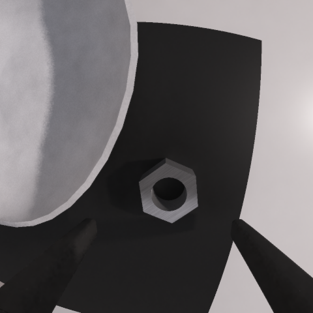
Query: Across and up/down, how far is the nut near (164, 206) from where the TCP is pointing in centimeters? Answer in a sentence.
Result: The sideways and vertical offset from the gripper's axis to the nut near (164, 206) is 0.0 centimeters right and 1.2 centimeters up.
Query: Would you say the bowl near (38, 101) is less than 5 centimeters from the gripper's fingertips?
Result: no
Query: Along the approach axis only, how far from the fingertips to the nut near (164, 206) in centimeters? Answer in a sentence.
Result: Ignoring sideways offset, the nut near (164, 206) is ahead of the fingertips along the tool axis by 0.8 centimeters.
